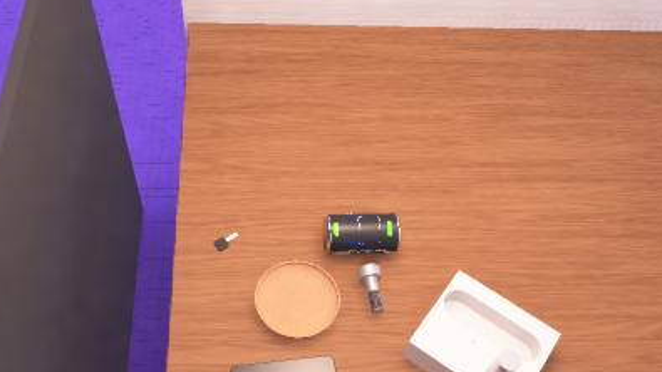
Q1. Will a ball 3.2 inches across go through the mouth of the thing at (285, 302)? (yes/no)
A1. Yes

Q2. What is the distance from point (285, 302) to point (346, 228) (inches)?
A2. ~6.0 inches

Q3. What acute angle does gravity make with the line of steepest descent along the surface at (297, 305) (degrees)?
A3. ~90 deg

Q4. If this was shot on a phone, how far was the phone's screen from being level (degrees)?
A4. ~37 deg

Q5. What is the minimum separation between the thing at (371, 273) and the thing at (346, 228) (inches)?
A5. ~1.0 inches

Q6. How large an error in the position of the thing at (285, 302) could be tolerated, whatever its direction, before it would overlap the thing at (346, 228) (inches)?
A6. ~1.1 inches

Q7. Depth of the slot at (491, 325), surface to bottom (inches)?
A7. ~1.5 inches

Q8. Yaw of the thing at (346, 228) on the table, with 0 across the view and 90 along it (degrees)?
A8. ~5 deg

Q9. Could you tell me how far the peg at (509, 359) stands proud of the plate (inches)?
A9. ~2.4 inches

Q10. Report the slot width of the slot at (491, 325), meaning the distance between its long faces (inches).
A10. ~2.1 inches

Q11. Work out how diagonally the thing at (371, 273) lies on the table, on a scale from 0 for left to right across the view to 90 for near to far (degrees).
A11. ~80 deg

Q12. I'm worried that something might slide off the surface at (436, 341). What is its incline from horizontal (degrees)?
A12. ~0 deg

